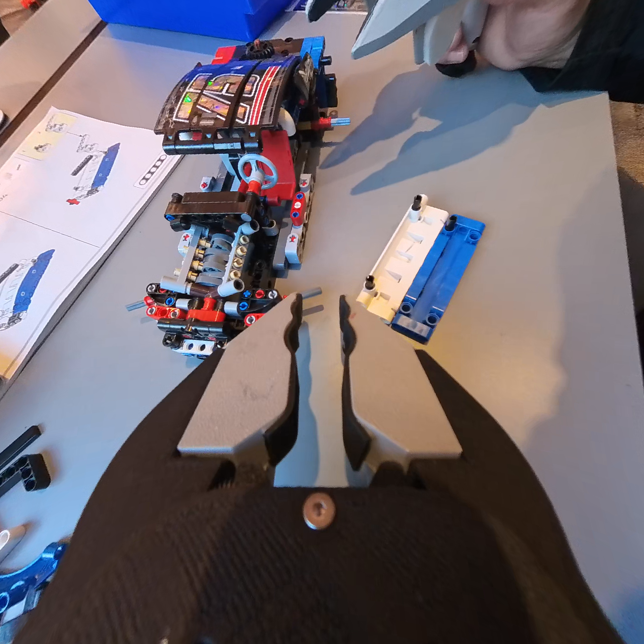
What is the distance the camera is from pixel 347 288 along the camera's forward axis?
0.180 m

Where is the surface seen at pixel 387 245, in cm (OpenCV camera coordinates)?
(4.1, -4.9, 17.1)

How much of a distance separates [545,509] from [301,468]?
0.116m

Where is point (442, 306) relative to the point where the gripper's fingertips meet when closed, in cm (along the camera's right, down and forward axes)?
(7.1, 0.6, 0.6)

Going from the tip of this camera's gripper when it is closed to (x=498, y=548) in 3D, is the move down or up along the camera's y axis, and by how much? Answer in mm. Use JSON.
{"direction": "down", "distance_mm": 53}

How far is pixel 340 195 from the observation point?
0.210 metres

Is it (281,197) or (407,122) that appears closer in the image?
(281,197)

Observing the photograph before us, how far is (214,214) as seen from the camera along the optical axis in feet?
0.493

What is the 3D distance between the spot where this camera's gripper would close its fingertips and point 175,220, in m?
0.093

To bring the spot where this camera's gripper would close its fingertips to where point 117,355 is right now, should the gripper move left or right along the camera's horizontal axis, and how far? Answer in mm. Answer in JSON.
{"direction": "left", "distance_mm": 140}

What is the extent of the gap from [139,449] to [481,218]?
0.716ft

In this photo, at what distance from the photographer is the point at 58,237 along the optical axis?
9.08 inches

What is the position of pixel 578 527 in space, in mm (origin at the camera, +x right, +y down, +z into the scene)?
(115, 92, 121)

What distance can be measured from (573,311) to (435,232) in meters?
0.090

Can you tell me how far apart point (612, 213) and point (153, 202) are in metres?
0.341

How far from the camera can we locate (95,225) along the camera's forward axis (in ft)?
0.759

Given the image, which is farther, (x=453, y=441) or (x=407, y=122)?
(x=407, y=122)

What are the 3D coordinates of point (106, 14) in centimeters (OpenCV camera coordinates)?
(-29.1, -41.5, 36.5)

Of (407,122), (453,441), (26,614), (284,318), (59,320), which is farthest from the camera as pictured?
(407,122)

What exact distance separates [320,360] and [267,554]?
122mm

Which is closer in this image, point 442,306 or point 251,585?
point 251,585

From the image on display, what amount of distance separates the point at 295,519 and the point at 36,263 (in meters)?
0.299

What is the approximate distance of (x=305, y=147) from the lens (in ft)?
0.714

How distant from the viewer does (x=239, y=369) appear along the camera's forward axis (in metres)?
0.086

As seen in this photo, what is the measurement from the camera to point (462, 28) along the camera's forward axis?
19.7 centimetres

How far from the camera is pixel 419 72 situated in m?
0.247

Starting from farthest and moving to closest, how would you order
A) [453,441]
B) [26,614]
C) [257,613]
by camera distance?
[26,614], [453,441], [257,613]
